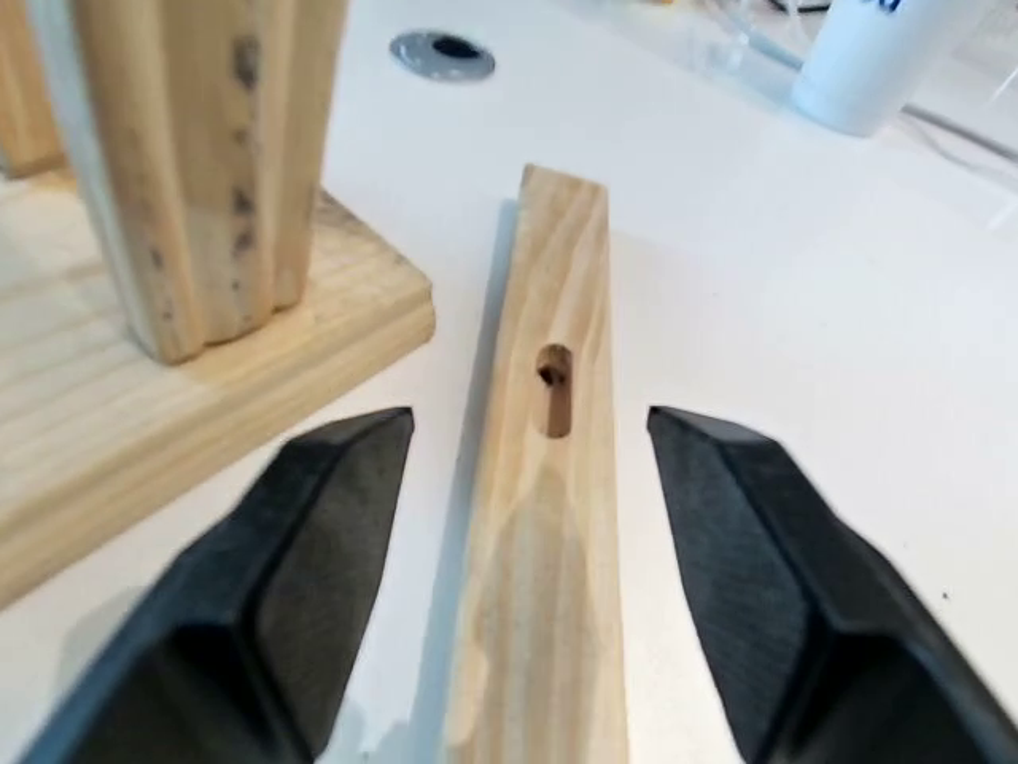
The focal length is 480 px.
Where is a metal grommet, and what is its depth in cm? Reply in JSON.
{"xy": [439, 56], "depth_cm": 26.3}
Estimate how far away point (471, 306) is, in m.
0.170
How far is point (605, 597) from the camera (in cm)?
10.6
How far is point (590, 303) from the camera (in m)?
0.150
